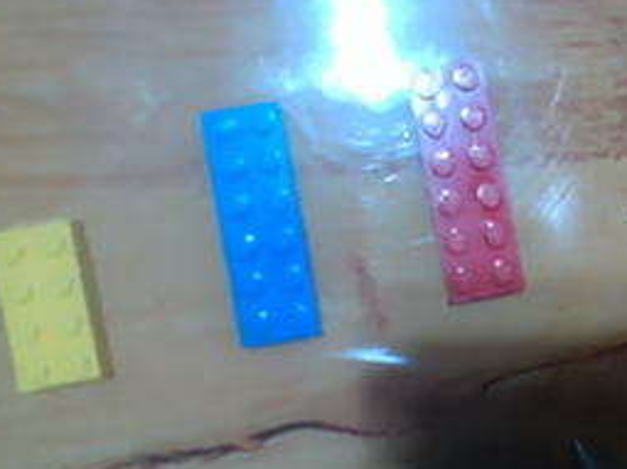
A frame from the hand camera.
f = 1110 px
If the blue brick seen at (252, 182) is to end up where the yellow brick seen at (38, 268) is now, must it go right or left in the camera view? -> left
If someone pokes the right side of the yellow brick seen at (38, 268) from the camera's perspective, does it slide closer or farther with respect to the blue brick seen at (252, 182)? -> farther
